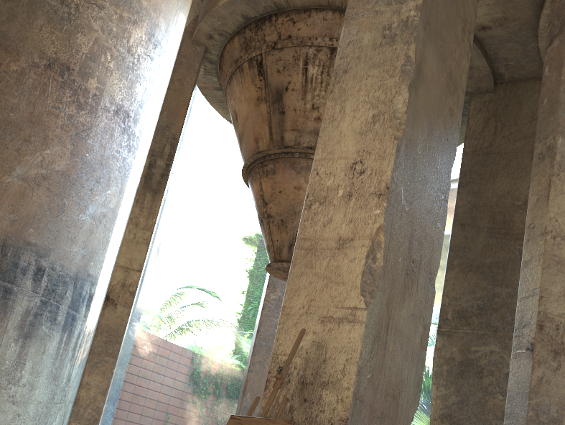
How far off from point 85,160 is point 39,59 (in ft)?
5.36

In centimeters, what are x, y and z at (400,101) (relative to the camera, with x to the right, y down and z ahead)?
(80, -74, 444)

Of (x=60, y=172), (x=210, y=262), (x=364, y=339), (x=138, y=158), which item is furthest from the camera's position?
(x=210, y=262)

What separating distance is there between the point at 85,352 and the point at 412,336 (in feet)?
25.2

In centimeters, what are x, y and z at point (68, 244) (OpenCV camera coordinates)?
(-335, 50, 977)

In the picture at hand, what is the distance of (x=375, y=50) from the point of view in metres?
4.73

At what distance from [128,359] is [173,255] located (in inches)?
500

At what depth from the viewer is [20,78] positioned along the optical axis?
9607mm

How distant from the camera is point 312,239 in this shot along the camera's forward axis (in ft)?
14.1

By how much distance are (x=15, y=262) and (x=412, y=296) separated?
662cm

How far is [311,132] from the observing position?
25.0 ft

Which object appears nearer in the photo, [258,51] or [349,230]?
[349,230]

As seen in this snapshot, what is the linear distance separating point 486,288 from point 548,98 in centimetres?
241

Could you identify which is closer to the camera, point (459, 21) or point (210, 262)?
point (459, 21)

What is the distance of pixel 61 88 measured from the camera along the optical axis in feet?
32.7

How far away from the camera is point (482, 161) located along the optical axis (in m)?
7.93

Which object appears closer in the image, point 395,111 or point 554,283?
point 395,111

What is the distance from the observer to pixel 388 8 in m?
4.85

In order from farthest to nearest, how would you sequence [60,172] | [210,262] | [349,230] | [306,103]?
[210,262] → [60,172] → [306,103] → [349,230]

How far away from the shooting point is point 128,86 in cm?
1110

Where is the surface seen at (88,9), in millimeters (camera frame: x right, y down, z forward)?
(-3141, -3251, 10523)

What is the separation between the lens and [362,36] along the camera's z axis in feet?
16.0

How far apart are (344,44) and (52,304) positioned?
6.57 meters
